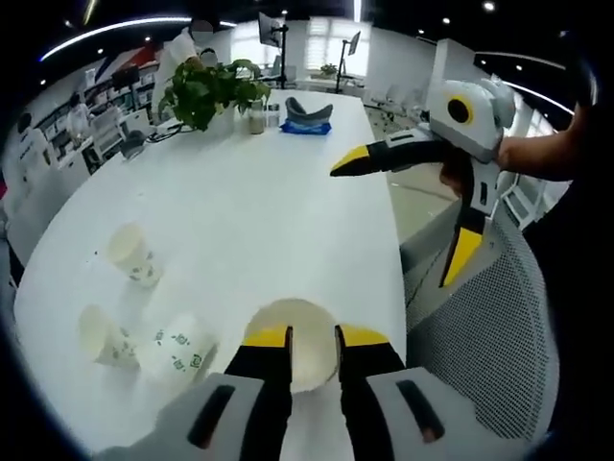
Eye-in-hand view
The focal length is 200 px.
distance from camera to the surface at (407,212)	69.2 inches
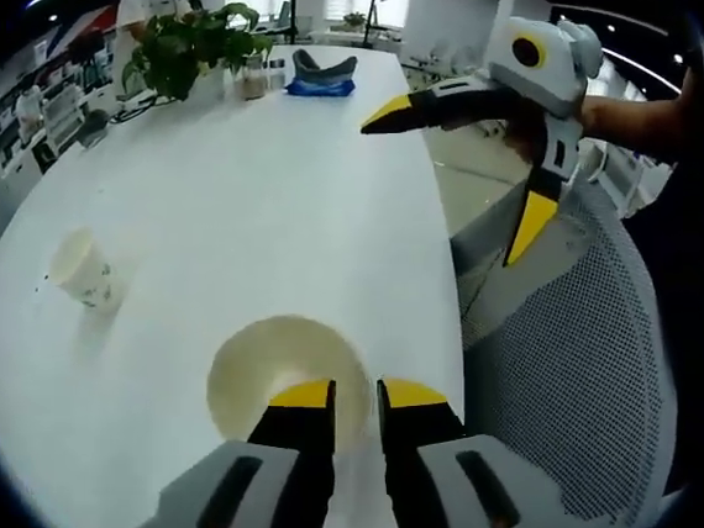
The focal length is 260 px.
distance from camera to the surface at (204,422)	6.5 inches
